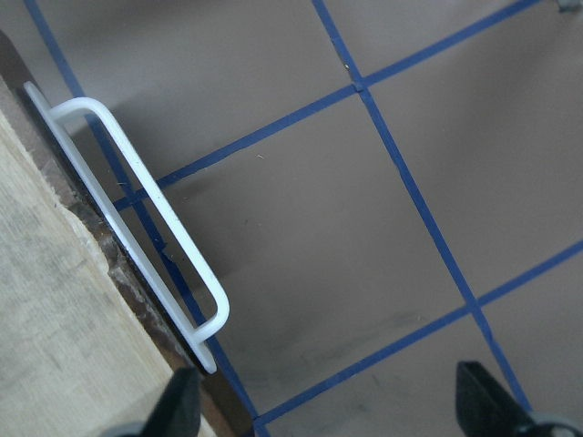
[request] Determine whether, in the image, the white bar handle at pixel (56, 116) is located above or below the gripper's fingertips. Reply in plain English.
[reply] The white bar handle at pixel (56, 116) appears above the gripper's fingertips in the image.
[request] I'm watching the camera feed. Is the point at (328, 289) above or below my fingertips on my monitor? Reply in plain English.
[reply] In the photo, the point at (328, 289) is above the fingertips.
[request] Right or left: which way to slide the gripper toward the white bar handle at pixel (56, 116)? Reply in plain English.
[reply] In this image, the white bar handle at pixel (56, 116) sits on the gripper's left.
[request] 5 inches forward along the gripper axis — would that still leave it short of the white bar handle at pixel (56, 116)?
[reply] No
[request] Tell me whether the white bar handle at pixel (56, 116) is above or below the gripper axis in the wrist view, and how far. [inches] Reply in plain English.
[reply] In the wrist camera image, the vertical offset of the white bar handle at pixel (56, 116) from the gripper's pointing line is 4.4 inches up.
